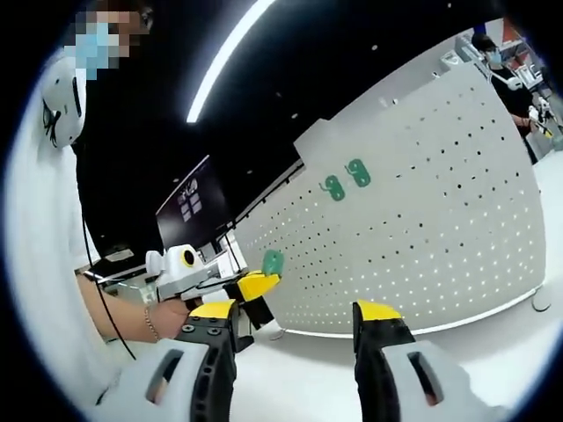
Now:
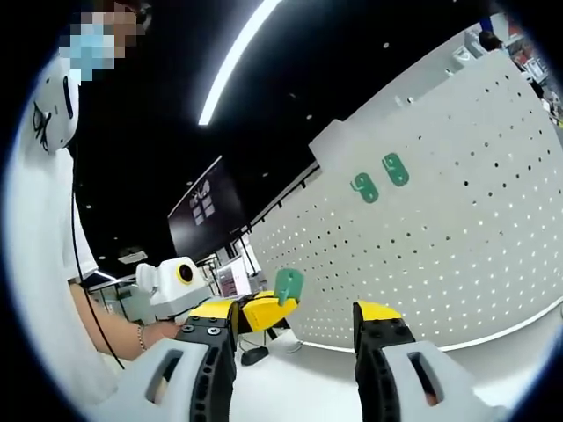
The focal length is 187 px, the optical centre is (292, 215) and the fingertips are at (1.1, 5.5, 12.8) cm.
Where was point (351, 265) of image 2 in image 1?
[326, 254]
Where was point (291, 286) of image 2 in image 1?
[274, 264]
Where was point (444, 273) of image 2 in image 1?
[419, 258]
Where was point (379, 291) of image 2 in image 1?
[352, 276]
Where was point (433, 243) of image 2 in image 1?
[406, 230]
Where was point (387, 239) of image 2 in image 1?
[363, 228]
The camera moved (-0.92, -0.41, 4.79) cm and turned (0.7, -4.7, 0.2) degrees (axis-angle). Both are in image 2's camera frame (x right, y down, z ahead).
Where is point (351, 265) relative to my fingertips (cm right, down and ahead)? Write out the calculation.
Match in image 1: (326, 254)
Lens distortion: too large to triangulate
Estimated depth ≈ 29.7 cm
Right of the camera ≈ 10.0 cm
Down from the camera ≈ 8.5 cm
From the fingertips = (right, down, depth) - fingertips = (10.0, 8.5, 29.7) - (1.1, 5.5, 12.8) = (8.9, 3.0, 16.9) cm
Between the fingers? no
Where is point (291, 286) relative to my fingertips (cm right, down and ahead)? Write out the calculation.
Match in image 1: (274, 264)
Lens distortion: too large to triangulate
Estimated depth ≈ 16.9 cm
Right of the camera ≈ -0.1 cm
Down from the camera ≈ 6.8 cm
From the fingertips = (right, down, depth) - fingertips = (-0.1, 6.8, 16.9) - (1.1, 5.5, 12.8) = (-1.2, 1.3, 4.1) cm
Between the fingers? no
